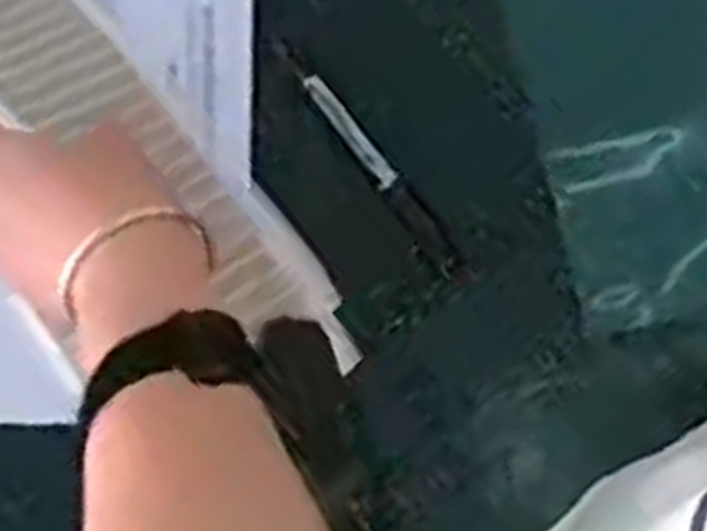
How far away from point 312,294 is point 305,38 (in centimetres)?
12.5

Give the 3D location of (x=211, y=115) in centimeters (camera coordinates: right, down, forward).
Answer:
(-6.6, -7.0, 64.8)

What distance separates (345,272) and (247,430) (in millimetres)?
175

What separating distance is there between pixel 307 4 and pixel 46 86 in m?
0.129

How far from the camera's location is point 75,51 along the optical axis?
65.0 cm

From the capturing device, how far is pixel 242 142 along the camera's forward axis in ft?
2.115

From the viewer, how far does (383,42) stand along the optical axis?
2.192ft

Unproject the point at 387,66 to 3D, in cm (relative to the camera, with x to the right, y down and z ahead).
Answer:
(1.6, -9.6, 66.8)

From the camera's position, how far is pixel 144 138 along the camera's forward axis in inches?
25.16

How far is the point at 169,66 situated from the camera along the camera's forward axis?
2.143 ft

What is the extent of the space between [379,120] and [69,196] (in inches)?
6.54

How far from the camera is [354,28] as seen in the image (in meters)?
0.666

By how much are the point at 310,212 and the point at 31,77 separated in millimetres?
142

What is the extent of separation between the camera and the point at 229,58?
65.5 cm

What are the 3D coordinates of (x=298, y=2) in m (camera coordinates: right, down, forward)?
(-0.026, -0.125, 0.664)

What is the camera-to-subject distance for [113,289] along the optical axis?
53.8 centimetres

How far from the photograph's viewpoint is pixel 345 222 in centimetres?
64.7
